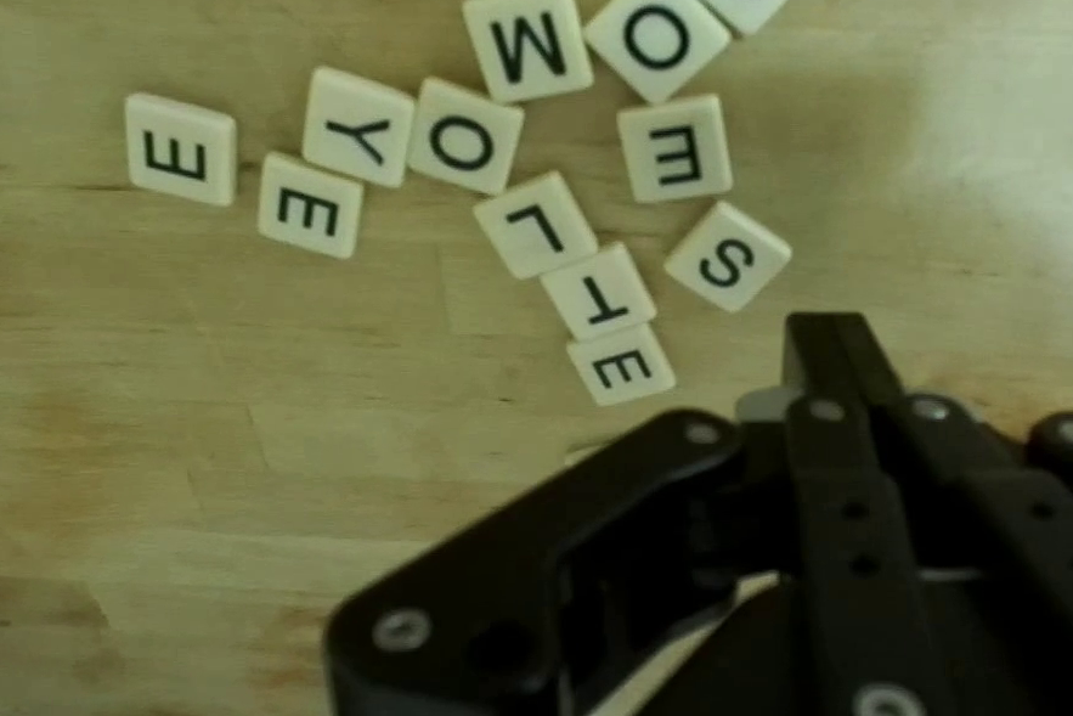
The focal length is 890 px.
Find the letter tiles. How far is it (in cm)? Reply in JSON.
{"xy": [466, 136], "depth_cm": 16.4}
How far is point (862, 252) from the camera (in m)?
0.179
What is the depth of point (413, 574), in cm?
9.3
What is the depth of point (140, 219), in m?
0.183
